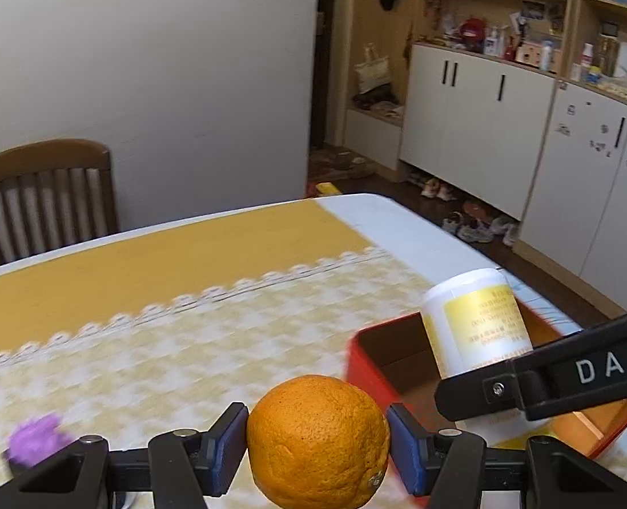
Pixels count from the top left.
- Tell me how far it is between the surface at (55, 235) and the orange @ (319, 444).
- 1.196m
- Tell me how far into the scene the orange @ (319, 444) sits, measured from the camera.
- 0.118m
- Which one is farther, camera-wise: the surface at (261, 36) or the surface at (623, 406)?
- the surface at (261, 36)
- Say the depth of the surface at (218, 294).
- 0.452m
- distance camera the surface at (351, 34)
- 2.832m
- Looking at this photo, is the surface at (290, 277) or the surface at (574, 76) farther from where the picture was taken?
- the surface at (574, 76)
